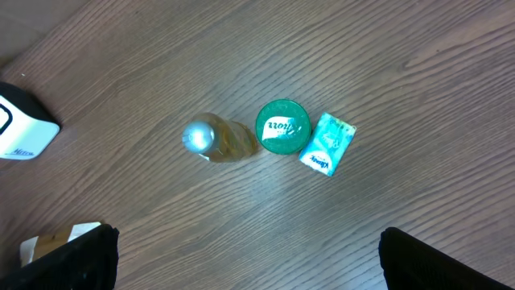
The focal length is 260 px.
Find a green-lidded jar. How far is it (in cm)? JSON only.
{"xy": [282, 127], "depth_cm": 29.7}
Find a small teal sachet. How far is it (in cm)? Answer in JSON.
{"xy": [327, 144], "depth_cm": 34.6}
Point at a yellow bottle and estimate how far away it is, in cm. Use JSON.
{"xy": [214, 141], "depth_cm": 23.8}
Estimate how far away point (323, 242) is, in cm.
37.4
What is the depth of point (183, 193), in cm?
41.4
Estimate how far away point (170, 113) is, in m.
0.420
